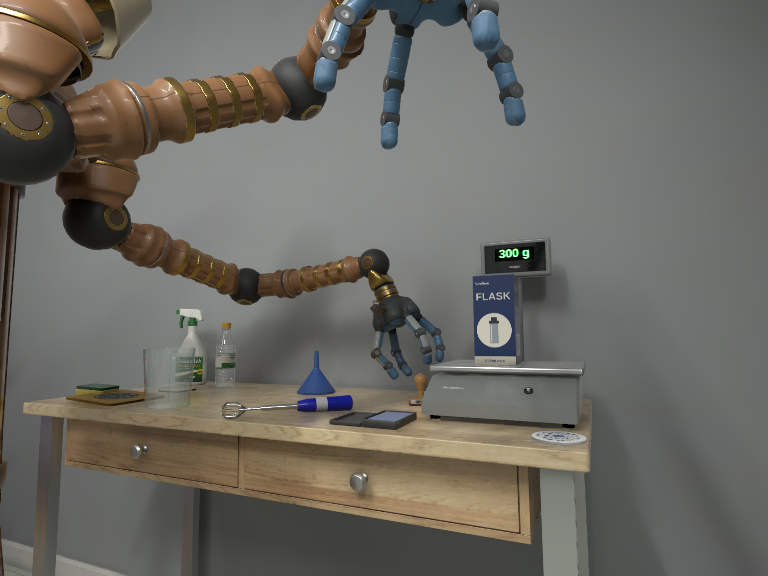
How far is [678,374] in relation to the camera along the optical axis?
1.164 metres

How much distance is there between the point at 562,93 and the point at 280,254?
3.442 ft

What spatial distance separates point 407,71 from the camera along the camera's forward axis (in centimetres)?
154.3

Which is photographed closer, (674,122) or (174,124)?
(174,124)

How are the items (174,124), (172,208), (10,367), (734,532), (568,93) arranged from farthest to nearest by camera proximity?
(10,367) → (172,208) → (568,93) → (734,532) → (174,124)

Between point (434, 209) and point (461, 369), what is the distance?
0.618 meters

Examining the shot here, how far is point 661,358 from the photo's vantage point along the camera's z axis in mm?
1181

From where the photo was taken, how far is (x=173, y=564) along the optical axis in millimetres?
1779

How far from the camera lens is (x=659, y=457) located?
1.166m

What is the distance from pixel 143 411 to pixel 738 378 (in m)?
1.409

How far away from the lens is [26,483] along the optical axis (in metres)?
2.183

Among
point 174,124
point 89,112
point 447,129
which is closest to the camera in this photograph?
point 89,112

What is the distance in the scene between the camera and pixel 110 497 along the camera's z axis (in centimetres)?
194.8

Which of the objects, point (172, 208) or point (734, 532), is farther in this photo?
point (172, 208)

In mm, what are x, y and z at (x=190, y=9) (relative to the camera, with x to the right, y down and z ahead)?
(-826, -1188, 1993)

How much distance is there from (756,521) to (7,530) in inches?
115.75

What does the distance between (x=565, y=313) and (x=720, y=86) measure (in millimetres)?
684

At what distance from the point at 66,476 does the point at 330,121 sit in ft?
6.305

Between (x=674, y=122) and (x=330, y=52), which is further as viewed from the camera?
(x=674, y=122)

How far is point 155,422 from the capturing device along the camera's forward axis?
1.052 meters

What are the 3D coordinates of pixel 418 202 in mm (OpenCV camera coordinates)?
(110, -272, 1489)

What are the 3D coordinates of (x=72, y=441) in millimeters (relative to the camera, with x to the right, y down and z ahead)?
(-833, 411, 1250)

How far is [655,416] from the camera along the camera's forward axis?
3.859ft
